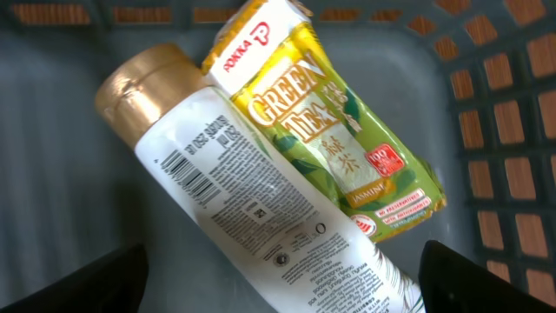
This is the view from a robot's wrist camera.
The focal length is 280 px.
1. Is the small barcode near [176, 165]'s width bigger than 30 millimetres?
no
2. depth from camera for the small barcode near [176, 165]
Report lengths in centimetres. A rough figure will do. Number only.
11
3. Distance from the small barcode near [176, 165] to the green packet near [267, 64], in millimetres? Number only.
57
